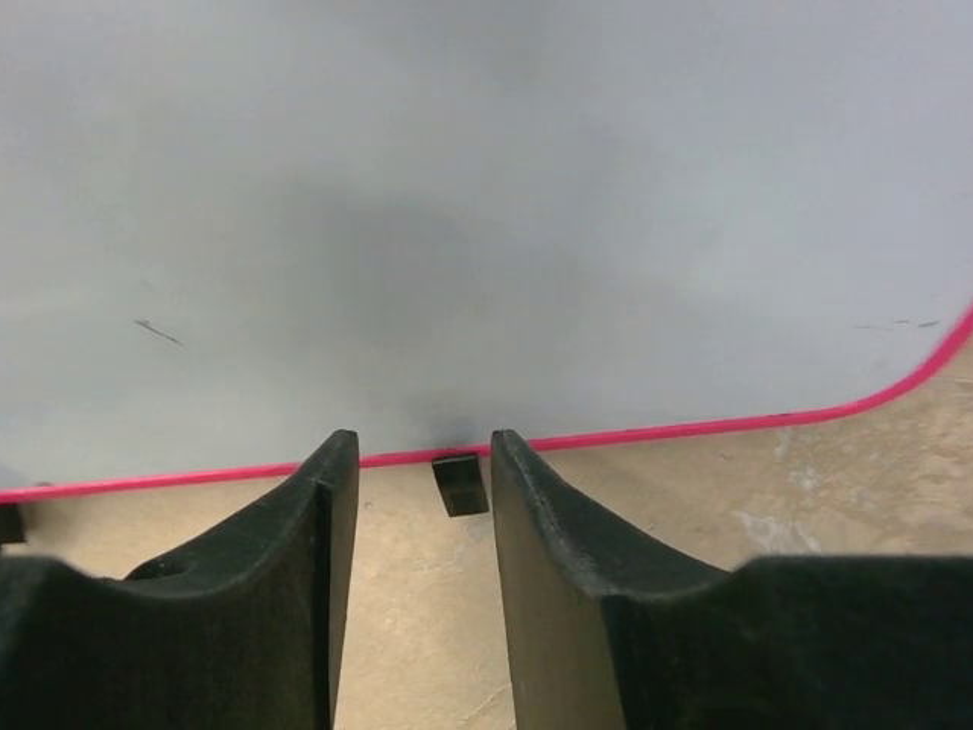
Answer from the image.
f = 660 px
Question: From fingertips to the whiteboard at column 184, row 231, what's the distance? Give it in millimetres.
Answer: 67 millimetres

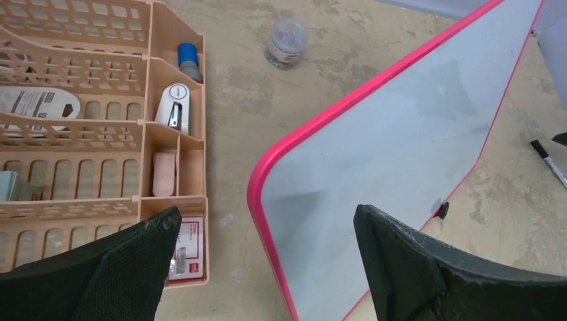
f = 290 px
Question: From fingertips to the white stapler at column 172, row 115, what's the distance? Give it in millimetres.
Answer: 251 millimetres

